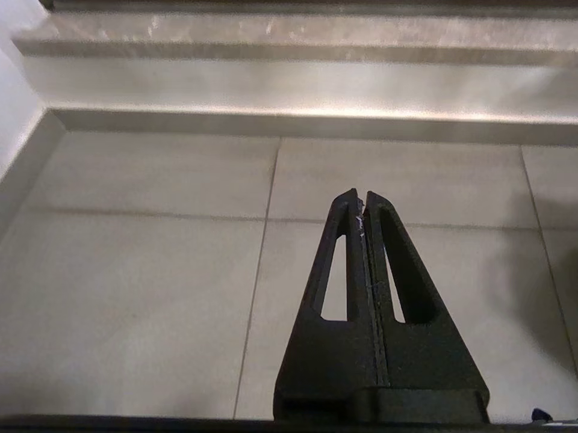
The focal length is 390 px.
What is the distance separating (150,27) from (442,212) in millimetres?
706

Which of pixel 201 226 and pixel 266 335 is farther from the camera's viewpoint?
pixel 201 226

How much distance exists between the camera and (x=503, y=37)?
0.704 meters

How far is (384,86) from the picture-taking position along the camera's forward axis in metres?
0.833

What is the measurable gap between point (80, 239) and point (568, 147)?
1.132 metres

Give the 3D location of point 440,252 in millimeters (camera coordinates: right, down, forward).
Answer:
(313, 74, 786)

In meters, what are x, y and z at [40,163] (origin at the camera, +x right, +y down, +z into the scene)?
(-0.591, -0.126, 1.002)

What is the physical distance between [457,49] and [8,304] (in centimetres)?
101.1

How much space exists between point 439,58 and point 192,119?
1.892 ft

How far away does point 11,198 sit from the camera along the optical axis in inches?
37.01

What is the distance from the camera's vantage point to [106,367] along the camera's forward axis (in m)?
0.750

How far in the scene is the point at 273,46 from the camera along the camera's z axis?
2.493ft

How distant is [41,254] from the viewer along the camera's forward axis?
2.917 feet

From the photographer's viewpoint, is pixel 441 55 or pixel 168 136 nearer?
pixel 441 55

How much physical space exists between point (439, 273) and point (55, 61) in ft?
3.046

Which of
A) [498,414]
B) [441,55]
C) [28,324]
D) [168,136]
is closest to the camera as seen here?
[498,414]

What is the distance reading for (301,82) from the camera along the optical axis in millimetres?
856

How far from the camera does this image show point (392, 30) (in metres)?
0.738

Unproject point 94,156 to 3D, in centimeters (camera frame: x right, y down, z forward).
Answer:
(-47.2, -14.7, 101.2)

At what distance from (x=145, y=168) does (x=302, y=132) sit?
1.264 feet

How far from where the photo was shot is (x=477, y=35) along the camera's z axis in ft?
2.336

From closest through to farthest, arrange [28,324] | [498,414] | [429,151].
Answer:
[498,414] → [28,324] → [429,151]
